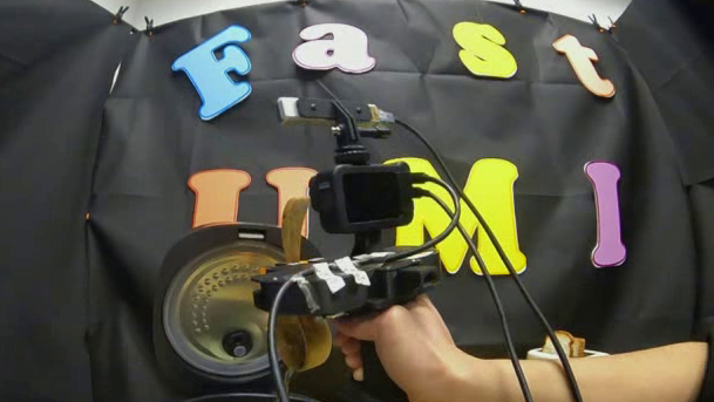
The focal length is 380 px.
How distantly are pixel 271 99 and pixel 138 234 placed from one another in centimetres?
52.7

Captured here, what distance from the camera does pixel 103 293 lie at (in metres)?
0.696

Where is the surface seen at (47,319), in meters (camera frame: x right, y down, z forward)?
(-0.661, 0.284, 0.560)

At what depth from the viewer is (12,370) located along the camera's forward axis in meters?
0.436

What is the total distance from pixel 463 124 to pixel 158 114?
804mm

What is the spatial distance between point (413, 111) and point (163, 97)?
0.685 m

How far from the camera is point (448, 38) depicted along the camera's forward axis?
96.8cm

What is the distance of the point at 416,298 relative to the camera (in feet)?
0.854

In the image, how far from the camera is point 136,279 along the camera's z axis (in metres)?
0.716

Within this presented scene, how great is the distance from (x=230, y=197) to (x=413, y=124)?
1.599 feet

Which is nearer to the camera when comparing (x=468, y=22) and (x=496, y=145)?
(x=496, y=145)

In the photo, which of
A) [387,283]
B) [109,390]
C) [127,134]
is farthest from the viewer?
[127,134]

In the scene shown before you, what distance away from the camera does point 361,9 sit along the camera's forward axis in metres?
1.022

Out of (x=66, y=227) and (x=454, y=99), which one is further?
(x=454, y=99)

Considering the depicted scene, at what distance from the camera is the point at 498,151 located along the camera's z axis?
863 millimetres

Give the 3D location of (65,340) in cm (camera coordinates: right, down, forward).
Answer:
(-64.0, 35.1, 58.5)

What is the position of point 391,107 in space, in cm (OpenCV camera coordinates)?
(9.8, -26.3, 91.1)

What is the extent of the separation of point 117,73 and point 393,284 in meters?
1.138

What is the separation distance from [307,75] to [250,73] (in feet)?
0.532

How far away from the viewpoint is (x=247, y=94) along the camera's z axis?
0.943 metres

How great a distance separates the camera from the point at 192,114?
3.039 feet

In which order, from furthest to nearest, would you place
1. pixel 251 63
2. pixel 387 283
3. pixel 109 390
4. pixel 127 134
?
1. pixel 251 63
2. pixel 127 134
3. pixel 109 390
4. pixel 387 283
